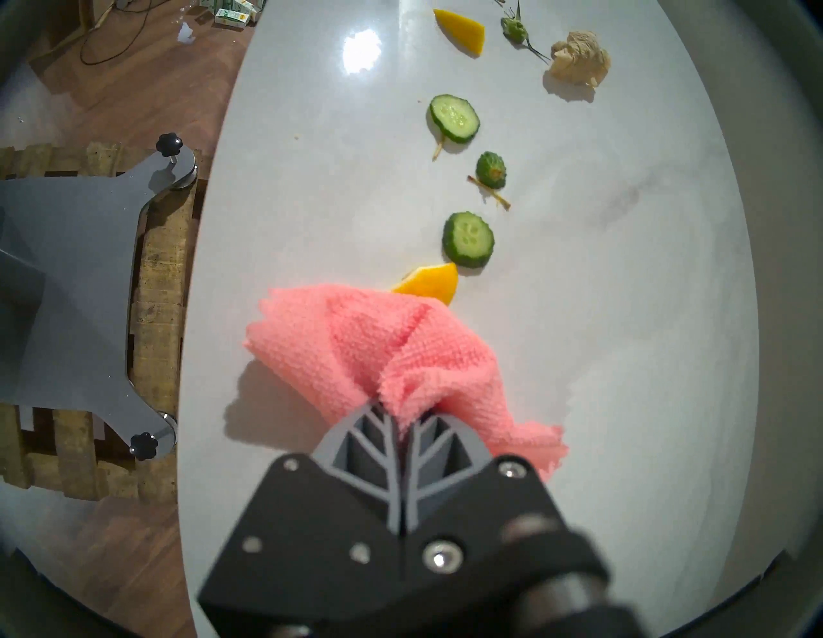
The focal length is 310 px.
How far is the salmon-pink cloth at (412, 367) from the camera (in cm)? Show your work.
Real size ≈ 4.7 cm
Edge pixels: (398, 424), (430, 298)
Apparent size = √((430 - 398)² + (424 - 298)²) = 130 px
Depth = focal length × real size / apparent size = 310 × 4.7 / 130 = 11.2 cm
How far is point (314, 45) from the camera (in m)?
0.127
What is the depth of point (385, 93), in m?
0.142
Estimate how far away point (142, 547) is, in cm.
68.8
